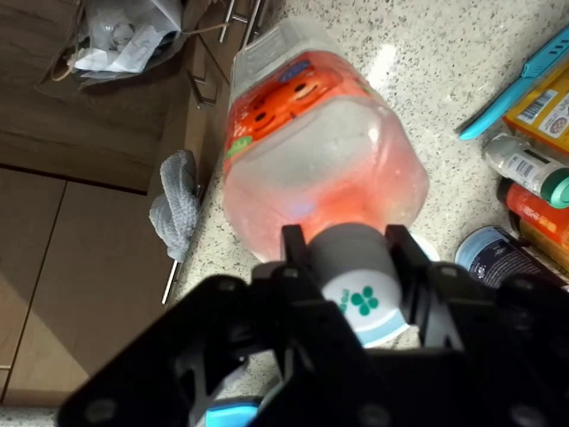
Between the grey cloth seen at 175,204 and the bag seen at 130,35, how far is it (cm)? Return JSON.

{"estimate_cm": 36.6}

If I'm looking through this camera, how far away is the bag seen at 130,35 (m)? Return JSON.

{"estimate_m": 0.748}

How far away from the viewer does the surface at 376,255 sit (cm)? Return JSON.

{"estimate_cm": 14.8}

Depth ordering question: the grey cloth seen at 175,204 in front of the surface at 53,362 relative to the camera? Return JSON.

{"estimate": true}

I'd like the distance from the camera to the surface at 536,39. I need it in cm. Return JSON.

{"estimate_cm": 48.8}

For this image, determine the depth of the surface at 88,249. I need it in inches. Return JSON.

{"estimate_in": 38.3}

